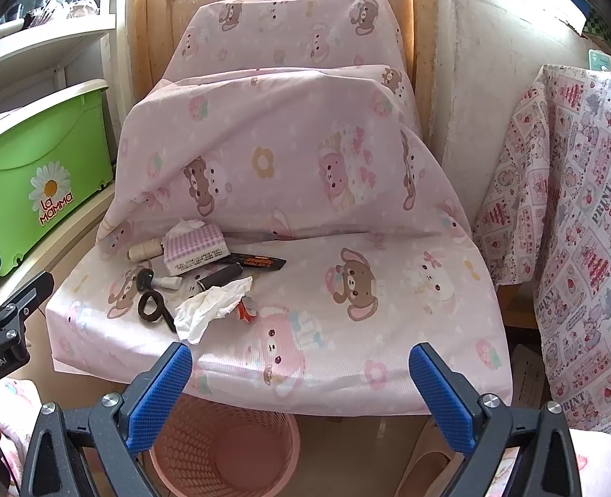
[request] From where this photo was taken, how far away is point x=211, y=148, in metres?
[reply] 0.262m.
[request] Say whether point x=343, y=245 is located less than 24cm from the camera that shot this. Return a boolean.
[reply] False
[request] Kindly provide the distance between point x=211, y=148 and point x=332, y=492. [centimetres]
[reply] 64.3cm.
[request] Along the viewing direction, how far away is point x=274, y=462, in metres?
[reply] 0.413m.
